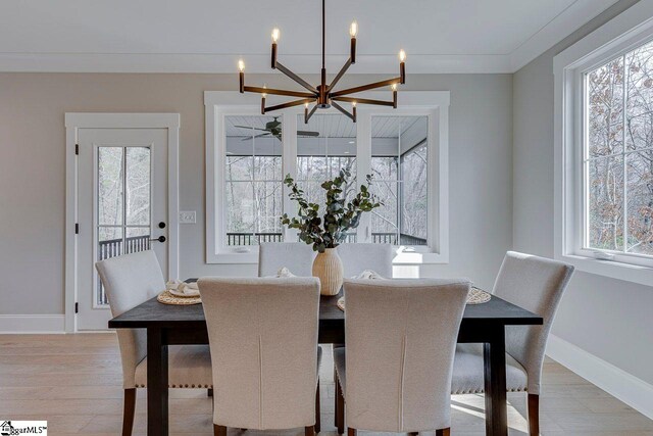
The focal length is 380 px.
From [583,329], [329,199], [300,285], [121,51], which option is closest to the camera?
[300,285]

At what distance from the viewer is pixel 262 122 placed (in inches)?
146

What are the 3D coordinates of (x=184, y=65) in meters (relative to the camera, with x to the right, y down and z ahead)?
(-1.32, -1.41, 3.51)

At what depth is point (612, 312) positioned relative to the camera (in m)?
2.41

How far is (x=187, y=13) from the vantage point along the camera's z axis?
8.91ft

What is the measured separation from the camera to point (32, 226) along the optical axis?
353cm

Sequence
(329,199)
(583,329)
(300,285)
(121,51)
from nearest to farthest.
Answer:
(300,285)
(329,199)
(583,329)
(121,51)

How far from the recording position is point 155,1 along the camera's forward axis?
101 inches

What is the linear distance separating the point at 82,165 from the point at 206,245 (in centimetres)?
138

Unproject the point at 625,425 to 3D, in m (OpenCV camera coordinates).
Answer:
(1.62, 1.12, 2.04)

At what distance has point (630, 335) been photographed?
2.27 m

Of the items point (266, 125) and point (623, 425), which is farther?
point (266, 125)

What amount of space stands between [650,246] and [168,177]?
3679 mm

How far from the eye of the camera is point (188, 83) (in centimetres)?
355

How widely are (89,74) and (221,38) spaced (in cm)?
142

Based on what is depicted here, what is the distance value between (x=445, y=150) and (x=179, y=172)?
8.32ft

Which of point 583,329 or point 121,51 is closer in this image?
point 583,329

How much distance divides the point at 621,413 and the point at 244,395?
7.15 ft

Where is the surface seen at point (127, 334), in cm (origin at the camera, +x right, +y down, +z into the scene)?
(-93, 54, 175)

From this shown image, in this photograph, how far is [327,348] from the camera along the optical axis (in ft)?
10.8

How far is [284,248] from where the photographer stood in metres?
2.64

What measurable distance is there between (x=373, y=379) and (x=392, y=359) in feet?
0.35

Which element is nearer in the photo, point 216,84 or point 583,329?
point 583,329
